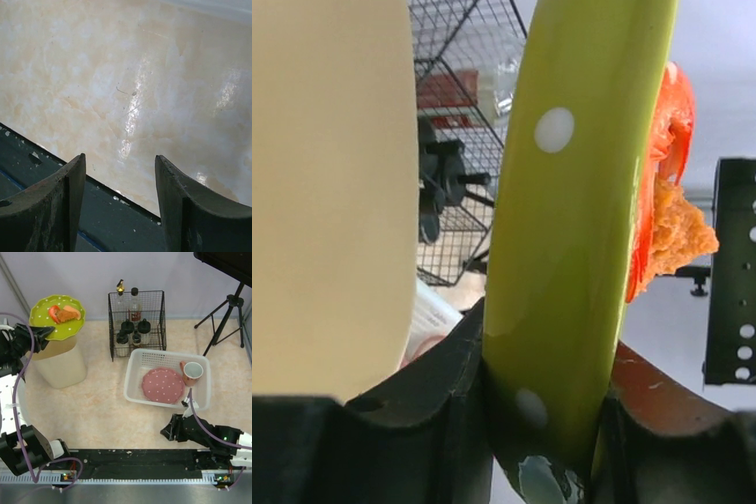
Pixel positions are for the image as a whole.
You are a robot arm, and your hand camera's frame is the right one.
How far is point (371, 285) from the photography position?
0.800 feet

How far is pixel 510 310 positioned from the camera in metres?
0.091

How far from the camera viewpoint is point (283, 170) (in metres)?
0.254

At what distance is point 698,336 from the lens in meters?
0.931

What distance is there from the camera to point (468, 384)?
86mm

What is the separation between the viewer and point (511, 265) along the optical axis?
3.52 inches

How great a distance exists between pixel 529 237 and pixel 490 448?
0.176 ft

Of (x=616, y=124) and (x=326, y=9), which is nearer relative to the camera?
(x=616, y=124)

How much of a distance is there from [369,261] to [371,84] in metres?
0.085

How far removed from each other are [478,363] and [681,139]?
3.66 inches

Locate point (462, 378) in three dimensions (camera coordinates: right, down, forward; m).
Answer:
(-0.007, 0.022, 0.088)

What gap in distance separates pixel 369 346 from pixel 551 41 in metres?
0.188

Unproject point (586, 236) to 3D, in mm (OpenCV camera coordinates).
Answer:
(14, -3, 82)

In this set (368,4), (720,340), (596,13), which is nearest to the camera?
(596,13)

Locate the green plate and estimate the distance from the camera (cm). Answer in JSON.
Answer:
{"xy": [579, 164], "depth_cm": 8.1}

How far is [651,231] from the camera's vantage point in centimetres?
14.0

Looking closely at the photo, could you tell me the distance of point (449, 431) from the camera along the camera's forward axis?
0.068 m
